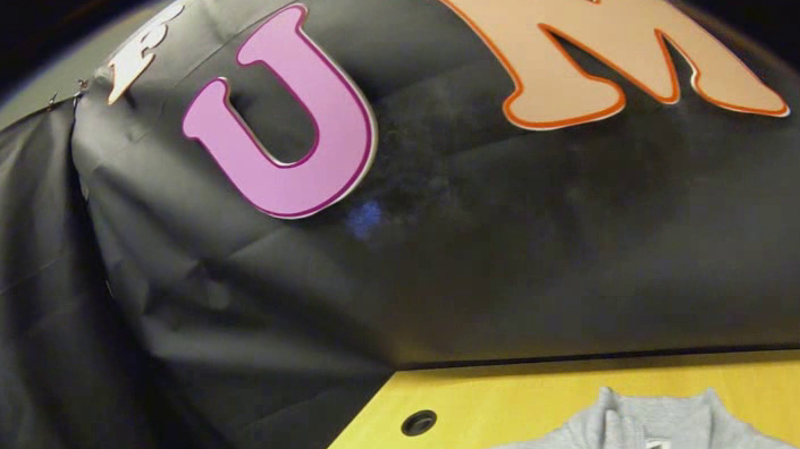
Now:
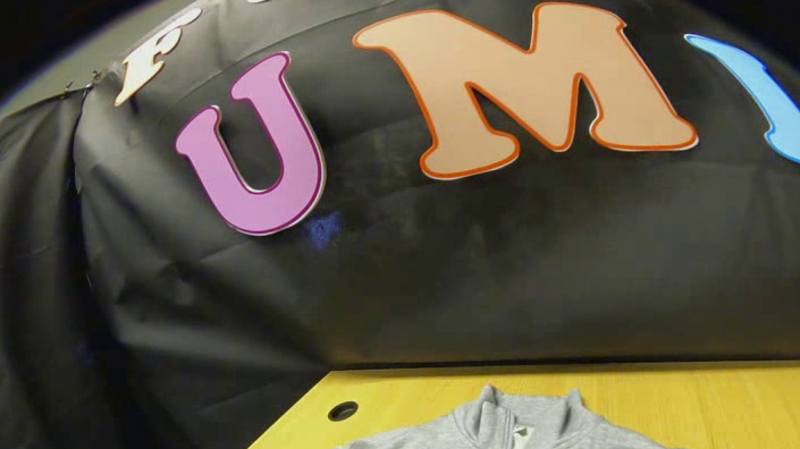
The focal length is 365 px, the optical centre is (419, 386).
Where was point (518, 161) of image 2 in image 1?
[624, 111]
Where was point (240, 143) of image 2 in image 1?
[259, 112]
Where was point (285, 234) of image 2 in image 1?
[331, 213]
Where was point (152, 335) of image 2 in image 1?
[188, 345]
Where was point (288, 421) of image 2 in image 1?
[354, 435]
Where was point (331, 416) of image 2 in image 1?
[406, 429]
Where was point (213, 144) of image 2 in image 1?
[227, 118]
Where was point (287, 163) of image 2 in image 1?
[324, 126]
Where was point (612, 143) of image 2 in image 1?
[718, 100]
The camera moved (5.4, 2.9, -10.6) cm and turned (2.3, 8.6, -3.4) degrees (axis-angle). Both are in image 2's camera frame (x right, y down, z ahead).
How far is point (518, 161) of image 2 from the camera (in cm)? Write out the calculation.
In image 1: (624, 111)
Lens distortion: too large to triangulate
Estimated depth: about 37.0 cm
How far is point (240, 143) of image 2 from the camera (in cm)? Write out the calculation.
In image 1: (259, 112)
Lens distortion: too large to triangulate
Estimated depth: about 38.5 cm
